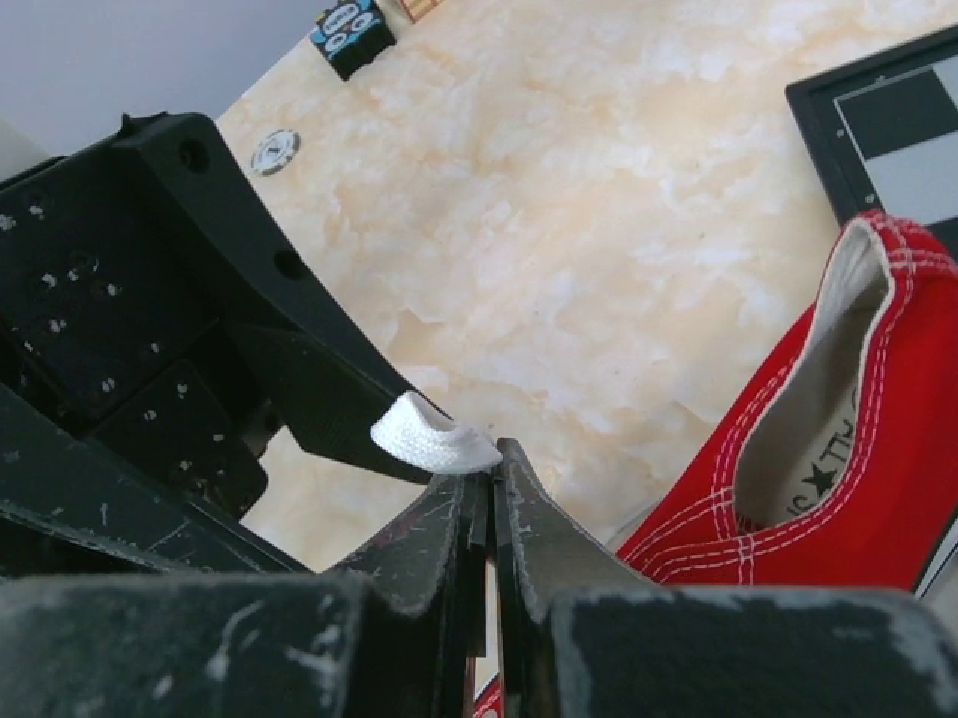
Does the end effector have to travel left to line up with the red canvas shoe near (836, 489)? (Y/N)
N
